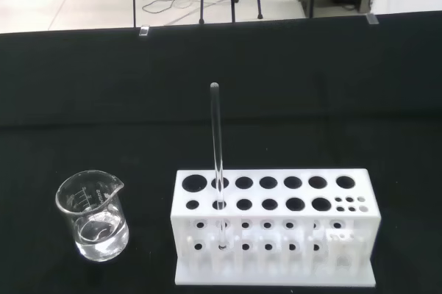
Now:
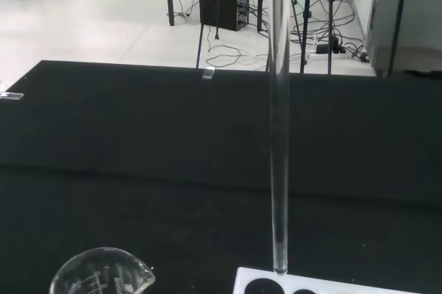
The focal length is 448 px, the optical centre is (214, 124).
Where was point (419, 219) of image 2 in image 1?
[305, 127]
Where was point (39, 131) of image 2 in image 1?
[9, 97]
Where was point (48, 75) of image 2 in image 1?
[2, 47]
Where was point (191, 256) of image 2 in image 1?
[148, 174]
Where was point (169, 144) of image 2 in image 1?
[119, 95]
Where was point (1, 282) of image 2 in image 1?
[11, 210]
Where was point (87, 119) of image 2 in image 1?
[48, 82]
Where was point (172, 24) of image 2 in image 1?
out of view
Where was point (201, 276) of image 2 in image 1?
[156, 185]
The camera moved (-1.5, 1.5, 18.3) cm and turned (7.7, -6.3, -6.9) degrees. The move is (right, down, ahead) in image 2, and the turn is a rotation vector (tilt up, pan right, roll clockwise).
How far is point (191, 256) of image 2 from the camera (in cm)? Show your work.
Match in image 1: (148, 174)
Lens distortion: small
Without the rotation = (148, 174) rotated by (-7.7, 6.3, 6.9) degrees = (187, 230)
Parallax in y = 230 - 256 = -26 px
Pixels from centre = 230 - 124 = 106 px
Depth = (focal length * move down - pixels from centre * move ahead) / parallax = (448 * 1.5 - 106 * 18.3) / (-26) = (672 - 1939.8) / (-26) = -1267.8 / (-26) = 48.8 cm
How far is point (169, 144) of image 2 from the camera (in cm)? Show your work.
Match in image 1: (119, 95)
Lens distortion: small
Without the rotation = (119, 95) rotated by (-7.7, 6.3, 6.9) degrees = (170, 147)
Parallax in y = 147 - 144 = 3 px, too small to triangulate
Estimated depth: about 65.1 cm
